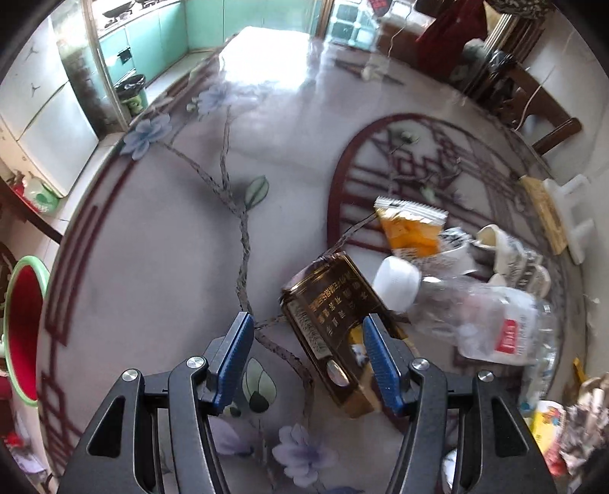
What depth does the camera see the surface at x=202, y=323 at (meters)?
About 0.13 m
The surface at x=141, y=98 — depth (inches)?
About 42 in
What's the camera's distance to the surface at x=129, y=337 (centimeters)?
About 11 cm
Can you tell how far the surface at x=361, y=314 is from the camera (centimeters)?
About 12 cm
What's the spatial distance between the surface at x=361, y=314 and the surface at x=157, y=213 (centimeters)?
About 15 cm
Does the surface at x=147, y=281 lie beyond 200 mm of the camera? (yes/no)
No
